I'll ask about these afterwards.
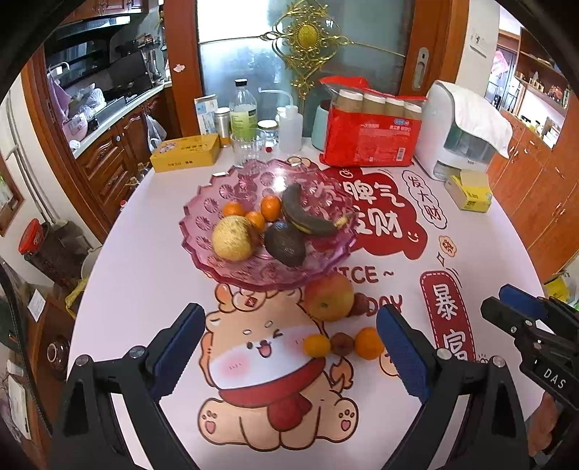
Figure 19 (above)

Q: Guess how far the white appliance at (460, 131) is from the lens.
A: about 0.393 meters
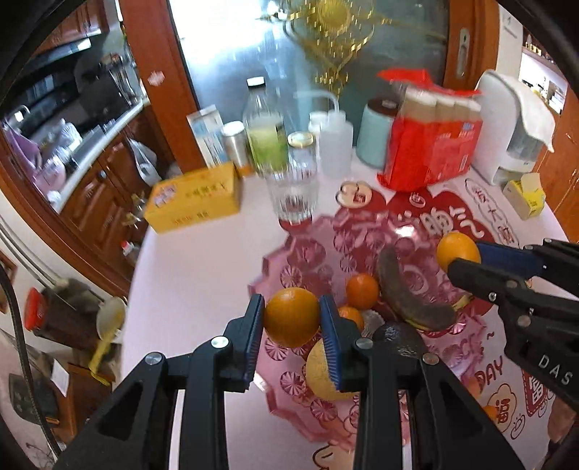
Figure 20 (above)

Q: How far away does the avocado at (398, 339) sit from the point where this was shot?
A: about 0.194 meters
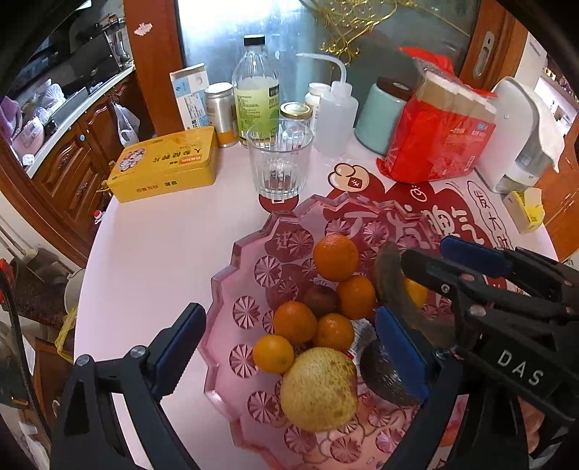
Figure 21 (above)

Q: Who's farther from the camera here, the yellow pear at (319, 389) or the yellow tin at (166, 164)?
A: the yellow tin
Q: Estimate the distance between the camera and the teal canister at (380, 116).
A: about 0.315 meters
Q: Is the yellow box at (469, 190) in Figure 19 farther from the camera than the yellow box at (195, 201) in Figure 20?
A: yes
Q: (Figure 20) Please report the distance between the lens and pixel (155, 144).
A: about 1.526 meters
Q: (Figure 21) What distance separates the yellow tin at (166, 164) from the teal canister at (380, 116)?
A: about 0.355 meters
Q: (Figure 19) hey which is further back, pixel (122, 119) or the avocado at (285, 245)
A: pixel (122, 119)
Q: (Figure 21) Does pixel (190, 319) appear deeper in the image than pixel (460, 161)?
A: no
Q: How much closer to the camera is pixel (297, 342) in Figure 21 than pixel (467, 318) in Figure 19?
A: 0.116 meters
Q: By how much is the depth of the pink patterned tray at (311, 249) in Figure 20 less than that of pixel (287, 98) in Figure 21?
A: 0.095 meters
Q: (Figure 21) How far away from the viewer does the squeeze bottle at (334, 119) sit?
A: about 0.305 meters
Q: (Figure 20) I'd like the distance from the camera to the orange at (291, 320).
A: about 0.108 meters
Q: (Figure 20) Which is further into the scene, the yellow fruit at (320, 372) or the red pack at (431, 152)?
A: the red pack
